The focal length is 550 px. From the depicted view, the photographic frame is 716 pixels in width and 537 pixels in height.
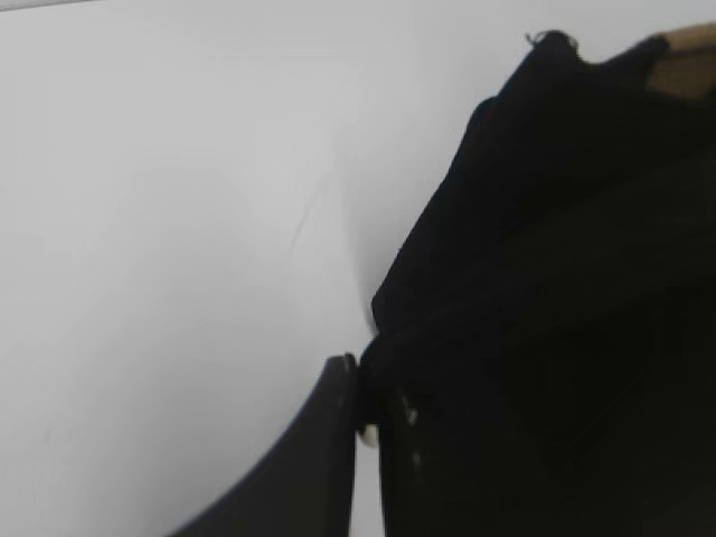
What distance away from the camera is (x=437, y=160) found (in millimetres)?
354

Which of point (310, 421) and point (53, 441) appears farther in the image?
point (53, 441)

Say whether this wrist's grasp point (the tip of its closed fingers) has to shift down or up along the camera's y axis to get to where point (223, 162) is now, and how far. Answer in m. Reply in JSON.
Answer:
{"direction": "up", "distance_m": 0.089}

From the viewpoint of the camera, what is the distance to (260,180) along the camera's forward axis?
1.122 feet

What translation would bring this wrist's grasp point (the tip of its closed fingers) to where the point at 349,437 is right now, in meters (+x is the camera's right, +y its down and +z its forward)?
(-0.004, -0.003, -0.032)

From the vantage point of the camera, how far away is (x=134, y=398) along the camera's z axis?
0.879 ft

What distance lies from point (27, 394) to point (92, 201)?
4.60 inches

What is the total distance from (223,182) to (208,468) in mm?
167

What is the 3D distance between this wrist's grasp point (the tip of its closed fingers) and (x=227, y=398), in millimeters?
169

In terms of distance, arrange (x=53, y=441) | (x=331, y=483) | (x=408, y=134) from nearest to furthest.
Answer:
(x=331, y=483) → (x=53, y=441) → (x=408, y=134)

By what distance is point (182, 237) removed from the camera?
0.316 meters

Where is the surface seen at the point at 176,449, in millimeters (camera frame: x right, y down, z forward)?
(-86, 92, 259)

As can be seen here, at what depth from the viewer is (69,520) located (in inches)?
9.54

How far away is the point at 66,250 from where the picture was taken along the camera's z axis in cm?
31.0

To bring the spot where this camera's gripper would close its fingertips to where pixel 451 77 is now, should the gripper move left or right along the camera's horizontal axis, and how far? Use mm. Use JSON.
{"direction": "right", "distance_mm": 63}

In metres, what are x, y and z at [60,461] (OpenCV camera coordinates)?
(-0.137, 0.096, 0.254)

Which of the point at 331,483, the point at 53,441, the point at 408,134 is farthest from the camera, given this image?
the point at 408,134

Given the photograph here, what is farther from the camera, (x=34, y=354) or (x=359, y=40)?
(x=359, y=40)

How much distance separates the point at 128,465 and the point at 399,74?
0.298 m

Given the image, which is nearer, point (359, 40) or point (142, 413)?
point (142, 413)

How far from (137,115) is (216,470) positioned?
238mm

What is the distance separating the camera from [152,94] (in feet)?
1.243

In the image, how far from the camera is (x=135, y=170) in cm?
34.3

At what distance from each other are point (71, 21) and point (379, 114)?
24.7cm

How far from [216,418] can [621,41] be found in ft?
1.262

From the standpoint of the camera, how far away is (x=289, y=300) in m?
0.300

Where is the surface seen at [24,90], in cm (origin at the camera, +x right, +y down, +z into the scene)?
(-22.9, -11.1, 37.8)
